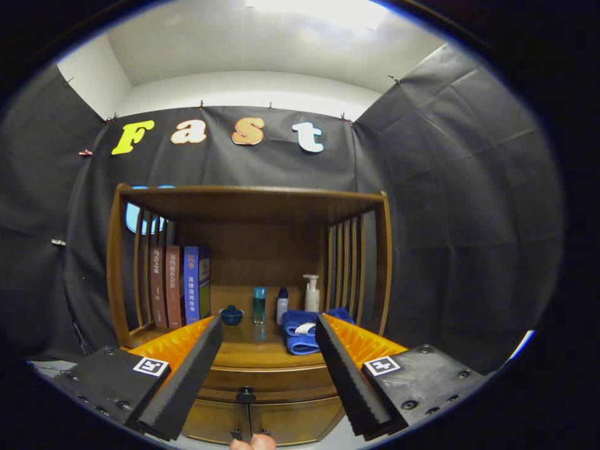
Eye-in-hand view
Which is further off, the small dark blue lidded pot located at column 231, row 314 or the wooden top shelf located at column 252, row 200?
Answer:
The small dark blue lidded pot.
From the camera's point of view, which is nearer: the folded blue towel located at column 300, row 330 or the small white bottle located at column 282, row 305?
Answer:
The folded blue towel.
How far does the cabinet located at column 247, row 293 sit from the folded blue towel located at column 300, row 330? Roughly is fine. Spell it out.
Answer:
Thirty centimetres.
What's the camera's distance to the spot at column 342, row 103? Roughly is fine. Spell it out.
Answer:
One hundred forty-nine centimetres.
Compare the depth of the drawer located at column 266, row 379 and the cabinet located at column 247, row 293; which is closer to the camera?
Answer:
The drawer.
